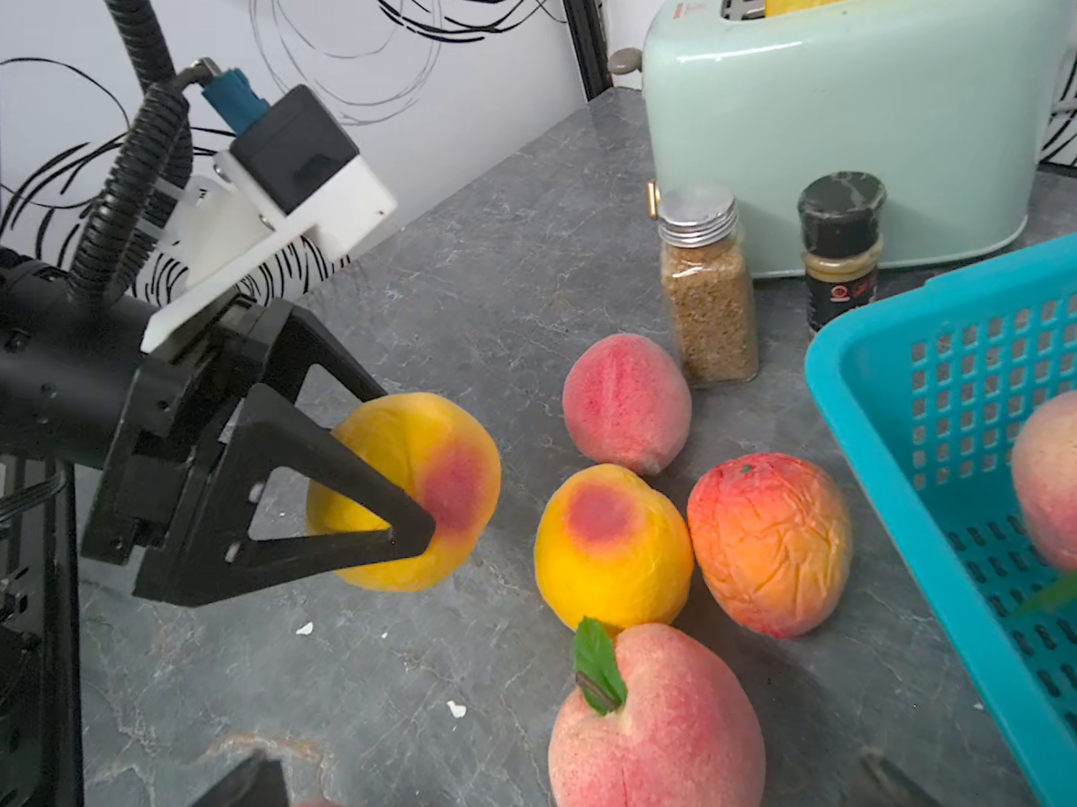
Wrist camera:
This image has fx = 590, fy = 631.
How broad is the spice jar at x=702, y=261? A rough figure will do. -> 47 millimetres
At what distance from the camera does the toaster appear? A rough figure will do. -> 314 millimetres
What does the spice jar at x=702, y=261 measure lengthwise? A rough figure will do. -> 115 millimetres
